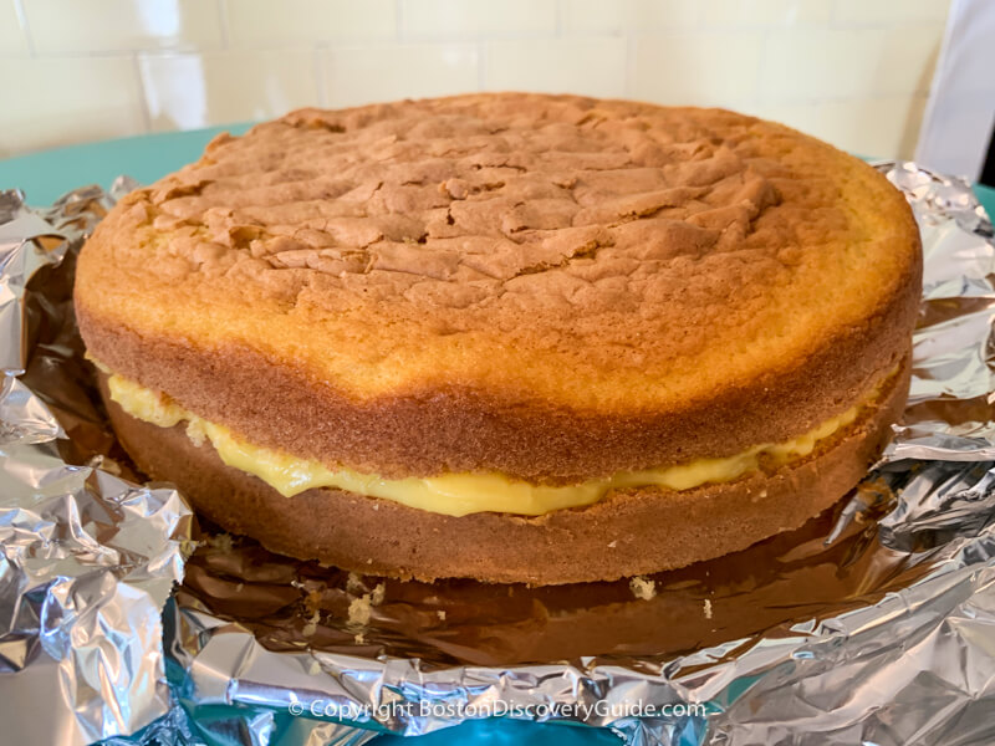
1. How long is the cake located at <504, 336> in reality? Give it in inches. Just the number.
8.8
